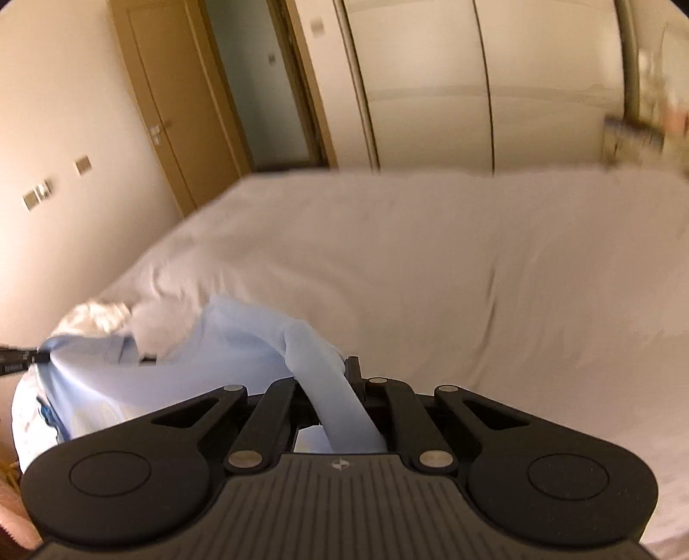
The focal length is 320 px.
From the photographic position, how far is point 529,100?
1.439 metres

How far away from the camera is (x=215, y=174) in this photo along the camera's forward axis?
224.5 cm

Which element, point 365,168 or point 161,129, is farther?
point 365,168

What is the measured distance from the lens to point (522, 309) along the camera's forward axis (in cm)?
41.4

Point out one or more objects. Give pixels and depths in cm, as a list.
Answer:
- wooden door (172, 107): 172.2 cm
- bed (473, 280): 51.8 cm

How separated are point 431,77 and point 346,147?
2.634 feet

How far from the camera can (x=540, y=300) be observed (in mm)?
406

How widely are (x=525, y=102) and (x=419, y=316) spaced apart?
1818 mm

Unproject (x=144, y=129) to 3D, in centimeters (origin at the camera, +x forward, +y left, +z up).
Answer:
(164.9, 135.6, 111.6)

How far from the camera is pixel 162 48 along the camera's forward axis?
147.5 cm

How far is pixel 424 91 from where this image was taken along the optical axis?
1.706 m

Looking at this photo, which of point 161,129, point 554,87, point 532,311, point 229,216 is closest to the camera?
point 532,311

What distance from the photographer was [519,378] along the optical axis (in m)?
0.346

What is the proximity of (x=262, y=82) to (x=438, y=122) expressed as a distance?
2.250 m

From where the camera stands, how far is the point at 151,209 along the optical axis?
6.101 ft

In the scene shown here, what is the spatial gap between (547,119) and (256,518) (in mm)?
2182

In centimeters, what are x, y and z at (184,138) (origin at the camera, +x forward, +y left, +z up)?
(189.5, 115.1, 111.3)

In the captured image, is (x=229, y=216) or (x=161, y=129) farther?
(x=161, y=129)
